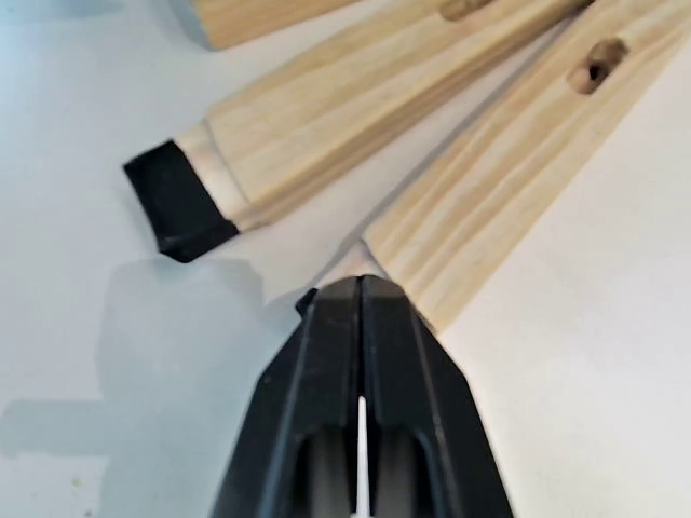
Give an estimate of the distance between the surface at (x=321, y=110) and the surface at (x=454, y=191). In cm, please.
My estimate is 5.0 centimeters.
How far from the camera would you say the surface at (x=369, y=272) is? In cm, please.
Its depth is about 10.2 centimeters.
Any idea how far the surface at (x=258, y=51) is from the surface at (x=289, y=201)? In cm, please.
Estimated: 6.6 centimeters.
Checking: how far is the surface at (x=289, y=201) from my camera right now? In cm, please.
Depth: 10.8 centimeters.
What depth would a depth sensor at the camera report for the surface at (x=226, y=295)? In cm, please.
Close to 10.6 centimeters.
